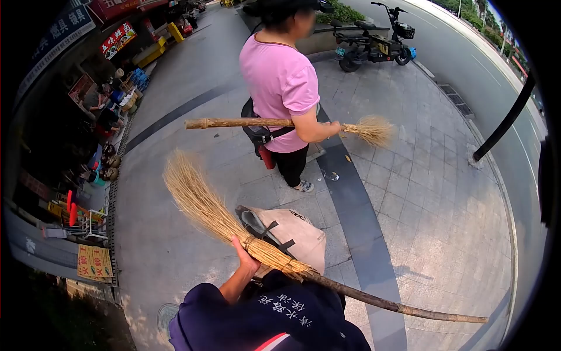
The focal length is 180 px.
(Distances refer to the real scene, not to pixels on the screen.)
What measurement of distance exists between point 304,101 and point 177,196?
606 millimetres

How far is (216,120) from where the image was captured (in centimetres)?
41.5

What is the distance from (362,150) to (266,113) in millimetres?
1195

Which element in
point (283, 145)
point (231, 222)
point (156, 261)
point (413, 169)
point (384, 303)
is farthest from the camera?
point (156, 261)

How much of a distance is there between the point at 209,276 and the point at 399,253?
1628mm

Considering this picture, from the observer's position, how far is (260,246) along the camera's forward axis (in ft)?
1.724

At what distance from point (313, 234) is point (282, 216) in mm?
178

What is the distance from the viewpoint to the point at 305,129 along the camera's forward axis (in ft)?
1.906

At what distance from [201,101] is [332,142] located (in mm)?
2021

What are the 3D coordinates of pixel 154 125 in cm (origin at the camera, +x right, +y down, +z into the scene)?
(-215.0, -96.9, 247.5)

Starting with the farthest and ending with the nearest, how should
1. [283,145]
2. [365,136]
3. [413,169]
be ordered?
[413,169], [365,136], [283,145]

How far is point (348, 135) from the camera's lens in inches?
62.12

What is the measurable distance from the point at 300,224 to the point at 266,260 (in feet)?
1.103

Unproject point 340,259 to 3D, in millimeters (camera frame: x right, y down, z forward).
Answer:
(485, 600, 1240)

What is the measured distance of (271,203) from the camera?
151.3 cm

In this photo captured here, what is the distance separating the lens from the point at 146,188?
1831 millimetres

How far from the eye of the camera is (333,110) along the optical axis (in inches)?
71.39

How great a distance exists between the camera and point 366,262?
1.166 meters

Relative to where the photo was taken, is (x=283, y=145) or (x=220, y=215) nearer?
(x=220, y=215)

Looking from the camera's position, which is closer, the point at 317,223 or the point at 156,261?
the point at 317,223

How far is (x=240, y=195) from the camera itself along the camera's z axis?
1646 millimetres

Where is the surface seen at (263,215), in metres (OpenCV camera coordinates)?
(-0.059, 0.139, 0.728)
